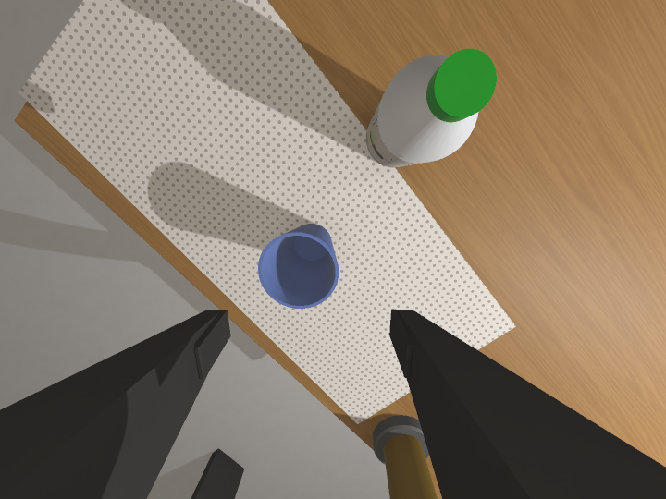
Which is farther out, the cup seen at [300, 267] or the spot at [22, 257]? spot at [22, 257]
Which is farther out, the spot at [61, 328] or the bottle seen at [446, 100]? spot at [61, 328]
Which is farther out, the spot at [533, 83] or the spot at [572, 237]? spot at [572, 237]
Please tell me the depth of the spot at [582, 237] as seen from the camera. (Unit: centimeters) 32.7
Give me the depth of the spot at [639, 300]. (Unit: centimeters) 34.7
Roughly how far is the spot at [572, 237] from the spot at [639, 300] in the actual scene in centimeters? 13.6
Checking: how far is the bottle seen at [446, 100] from the cup seen at [300, 267] in centimeters? 23.3
